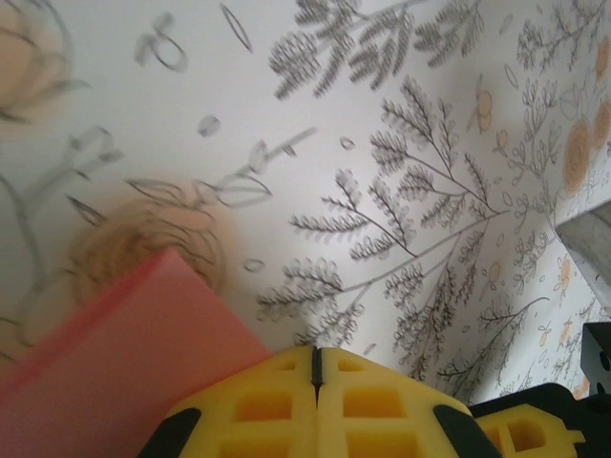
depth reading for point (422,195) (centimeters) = 12
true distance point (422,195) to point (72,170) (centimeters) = 9
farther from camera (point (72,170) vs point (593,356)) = point (593,356)
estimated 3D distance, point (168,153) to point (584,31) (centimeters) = 21
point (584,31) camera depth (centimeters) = 18
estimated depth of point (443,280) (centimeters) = 13
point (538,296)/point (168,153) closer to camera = point (168,153)
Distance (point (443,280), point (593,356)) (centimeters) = 6
